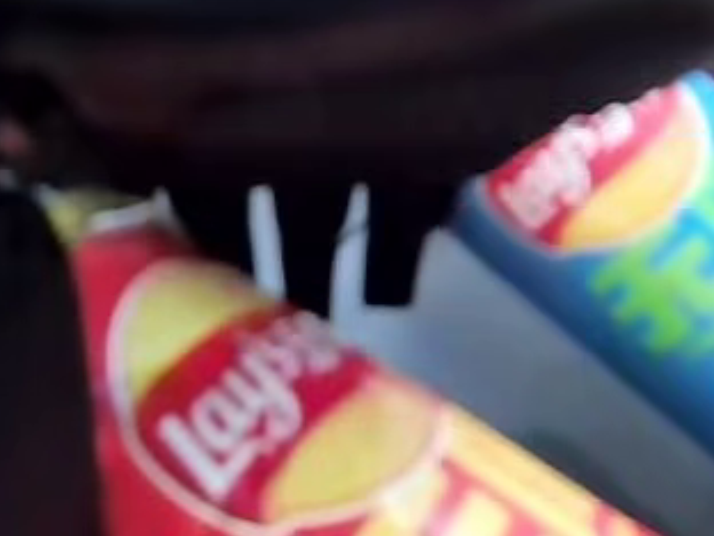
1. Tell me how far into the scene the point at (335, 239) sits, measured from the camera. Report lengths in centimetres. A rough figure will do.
11 centimetres
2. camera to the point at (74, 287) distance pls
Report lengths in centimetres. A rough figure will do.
7 centimetres
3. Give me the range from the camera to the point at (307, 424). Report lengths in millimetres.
88 millimetres
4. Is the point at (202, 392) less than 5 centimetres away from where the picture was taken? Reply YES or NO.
NO
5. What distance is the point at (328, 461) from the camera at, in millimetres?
89 millimetres
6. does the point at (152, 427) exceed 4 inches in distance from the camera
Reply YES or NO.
NO
